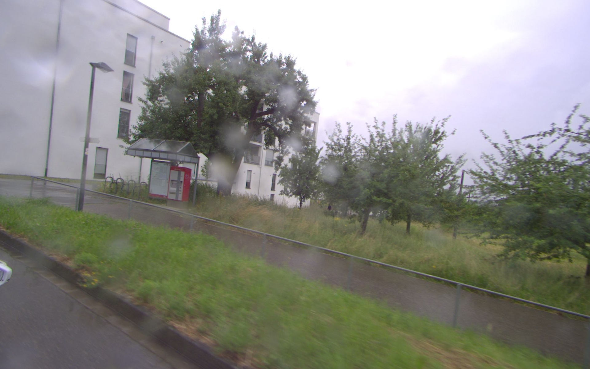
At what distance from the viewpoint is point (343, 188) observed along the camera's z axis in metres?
14.8

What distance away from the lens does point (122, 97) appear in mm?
25482

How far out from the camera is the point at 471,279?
9.74 metres

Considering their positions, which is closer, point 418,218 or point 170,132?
point 170,132

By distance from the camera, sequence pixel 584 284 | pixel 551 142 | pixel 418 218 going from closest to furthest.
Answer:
pixel 584 284
pixel 551 142
pixel 418 218

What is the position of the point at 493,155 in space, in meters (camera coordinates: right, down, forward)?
(8.29, -1.52, 12.78)

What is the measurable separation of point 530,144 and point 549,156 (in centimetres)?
101

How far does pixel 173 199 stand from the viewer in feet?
47.7

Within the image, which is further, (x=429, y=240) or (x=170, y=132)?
(x=429, y=240)

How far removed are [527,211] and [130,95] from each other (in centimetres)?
2819

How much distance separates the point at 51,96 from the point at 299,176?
1850cm

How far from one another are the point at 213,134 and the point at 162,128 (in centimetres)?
230

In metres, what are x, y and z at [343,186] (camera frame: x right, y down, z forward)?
(2.17, -0.30, 14.03)

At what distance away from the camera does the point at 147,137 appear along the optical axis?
16.9 m

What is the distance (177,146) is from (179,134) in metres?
0.61

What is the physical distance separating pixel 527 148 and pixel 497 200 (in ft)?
7.73

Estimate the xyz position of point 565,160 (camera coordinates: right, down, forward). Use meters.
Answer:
(10.50, -1.21, 11.83)

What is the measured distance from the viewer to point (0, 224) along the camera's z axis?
18.4 feet

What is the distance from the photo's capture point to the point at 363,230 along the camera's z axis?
49.5 ft

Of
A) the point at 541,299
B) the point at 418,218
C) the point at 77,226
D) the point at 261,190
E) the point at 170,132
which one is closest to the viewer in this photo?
the point at 77,226

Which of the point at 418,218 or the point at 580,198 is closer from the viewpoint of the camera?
the point at 580,198

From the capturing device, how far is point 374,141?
14770mm

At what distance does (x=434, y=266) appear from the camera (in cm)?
976
